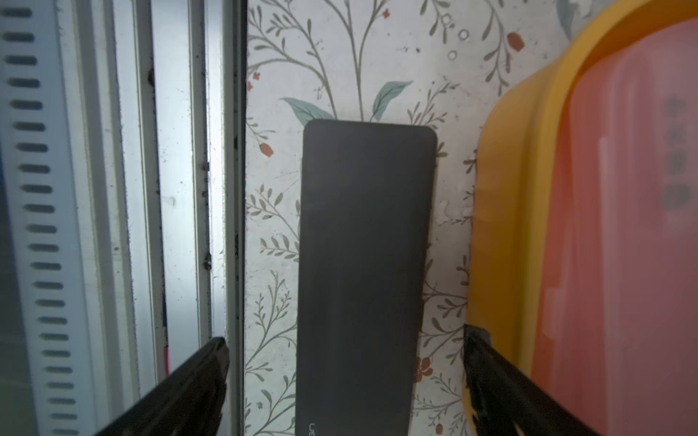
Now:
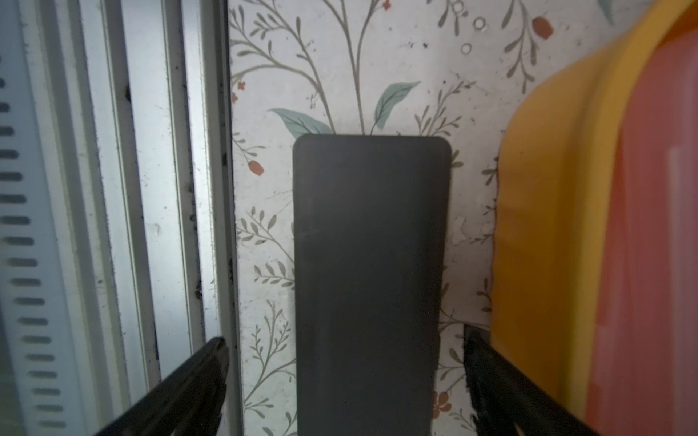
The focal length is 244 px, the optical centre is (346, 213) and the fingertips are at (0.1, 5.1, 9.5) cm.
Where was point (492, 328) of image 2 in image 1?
[469, 300]
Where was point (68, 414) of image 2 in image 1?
[77, 375]
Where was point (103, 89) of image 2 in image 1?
[129, 72]
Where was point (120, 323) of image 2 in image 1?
[132, 289]
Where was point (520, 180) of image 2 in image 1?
[493, 169]
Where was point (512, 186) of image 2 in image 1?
[487, 175]
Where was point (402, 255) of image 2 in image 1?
[393, 229]
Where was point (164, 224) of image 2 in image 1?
[179, 197]
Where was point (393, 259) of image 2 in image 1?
[385, 232]
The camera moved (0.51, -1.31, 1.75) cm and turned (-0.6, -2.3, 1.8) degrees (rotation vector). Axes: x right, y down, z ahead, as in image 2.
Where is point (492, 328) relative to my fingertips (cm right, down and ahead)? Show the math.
Same point in image 1: (469, 300)
Lens distortion: small
Corrected for the turn = (469, 300) rotated by (0.6, 2.3, -1.8) degrees = (484, 295)
Disparity in y = 295 − 328 = -33 px
Pixels from centre = 295 − 213 = 82 px
Depth = (focal length × move down − pixels from centre × move ahead) / disparity = (244 × (-1.31) − 82 × 1.75) / (-33) = (-319.64 − 143.5) / (-33) = -463.14 / (-33) = 14.0 cm
Right of the camera ≈ 8.4 cm
Down from the camera ≈ 6.2 cm
From the fingertips = (right, down, depth) − fingertips = (8.4, 6.2, 14.0) − (0.1, 5.1, 9.5) = (8.3, 1.1, 4.5) cm
Would the fingertips close on that exact spot? no
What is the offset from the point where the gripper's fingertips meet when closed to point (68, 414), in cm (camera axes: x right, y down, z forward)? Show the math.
Same point in image 1: (77, 375)
Lens distortion: small
Corrected for the turn = (77, 375) rotated by (0.6, 2.3, -1.8) degrees = (104, 373)
Disparity in y = 373 − 414 = -41 px
Pixels from centre = 373 − 213 = 160 px
Depth = (focal length × move down − pixels from centre × move ahead) / disparity = (244 × (-1.31) − 160 × 1.75) / (-41) = (-319.64 − 280) / (-41) = -599.64 / (-41) = 14.6 cm
Right of the camera ≈ -16.6 cm
Down from the camera ≈ 11.2 cm
From the fingertips = (right, down, depth) − fingertips = (-16.6, 11.2, 14.6) − (0.1, 5.1, 9.5) = (-16.7, 6.1, 5.1) cm
Would the fingertips close on that exact spot? no
